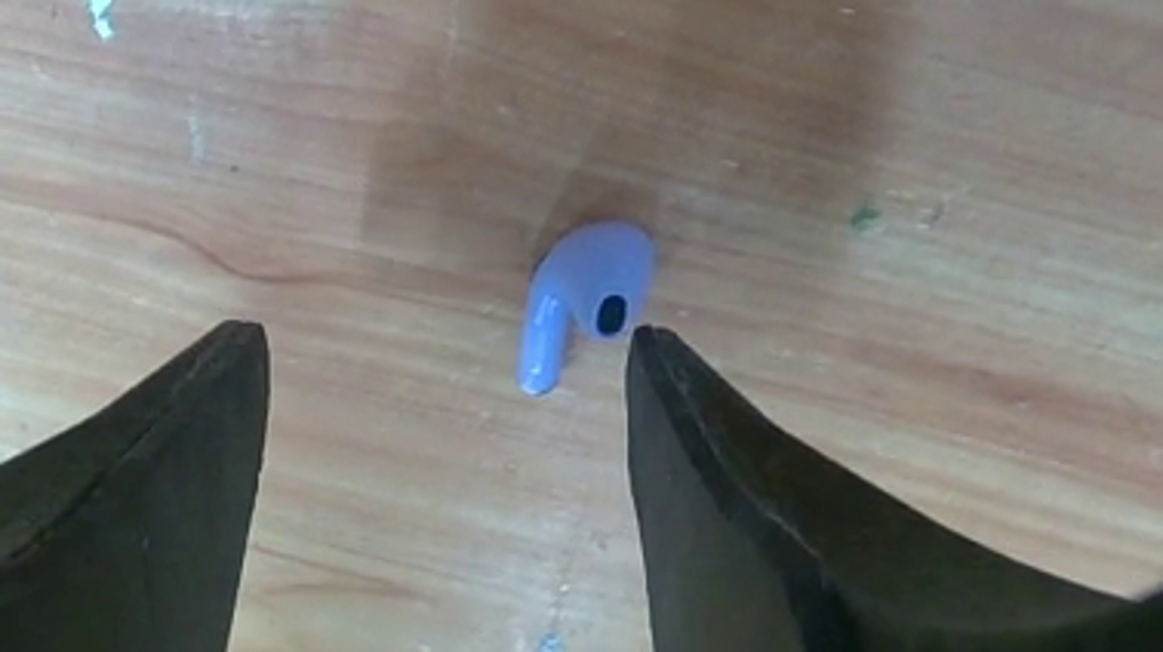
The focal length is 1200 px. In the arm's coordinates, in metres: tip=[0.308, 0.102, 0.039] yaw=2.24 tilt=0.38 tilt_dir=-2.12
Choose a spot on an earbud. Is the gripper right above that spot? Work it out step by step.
Earbud: pixel (589, 284)
Spot straight below the gripper: (474, 253)
Gap right in the image ≈ 0.016 m
Gap up in the image ≈ -0.001 m
Image right, in the arm's axes = (cos(yaw), sin(yaw)) = (cos(2.24), sin(2.24)) = (-0.620, 0.784)
Image up, in the arm's axes = (-sin(yaw), cos(yaw)) = (-0.784, -0.620)
Move = gap right × image right + gap up × image up = 0.016 × (-0.620, 0.784) + (-0.001) × (-0.784, -0.620) = (-0.009, 0.013) m
Target = tip + move = (0.308, 0.102) + (-0.009, 0.013) = (0.299, 0.115) m
Distance to move = √((-0.009)² + 0.013²) = 0.016 m
Lined up (within 0.02 m)? 0.016 < 0.02, so yes
